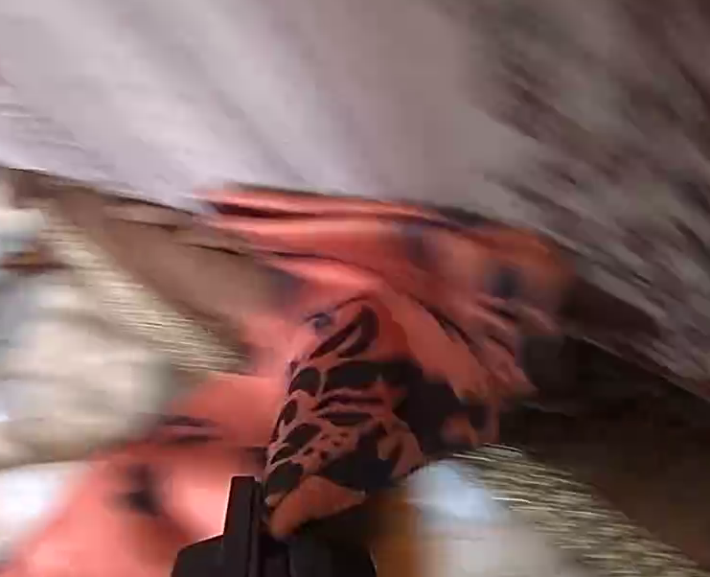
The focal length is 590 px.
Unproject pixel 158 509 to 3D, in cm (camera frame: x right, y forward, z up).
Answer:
(-5.2, 14.4, -5.9)

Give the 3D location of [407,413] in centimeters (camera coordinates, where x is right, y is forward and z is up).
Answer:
(1.1, 11.6, -2.5)

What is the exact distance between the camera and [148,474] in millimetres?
151

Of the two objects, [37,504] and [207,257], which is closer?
[37,504]

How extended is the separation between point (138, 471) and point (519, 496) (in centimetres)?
10.3

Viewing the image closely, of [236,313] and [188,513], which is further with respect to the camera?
[236,313]

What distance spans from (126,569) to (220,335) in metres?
0.081

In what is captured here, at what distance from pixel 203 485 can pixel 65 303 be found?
0.423 feet

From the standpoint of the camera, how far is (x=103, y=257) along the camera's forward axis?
24.4cm

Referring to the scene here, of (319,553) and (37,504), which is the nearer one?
(319,553)

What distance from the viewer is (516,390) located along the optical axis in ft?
0.441

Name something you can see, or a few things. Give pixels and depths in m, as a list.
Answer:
- sleeve [351,419]: 0.112 m

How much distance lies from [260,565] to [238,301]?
0.386ft

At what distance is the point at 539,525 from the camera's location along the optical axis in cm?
12.5

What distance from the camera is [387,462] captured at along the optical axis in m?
0.111

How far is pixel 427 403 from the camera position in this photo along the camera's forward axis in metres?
0.120

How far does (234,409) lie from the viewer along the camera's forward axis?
16.1 cm

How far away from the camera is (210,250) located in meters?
0.212
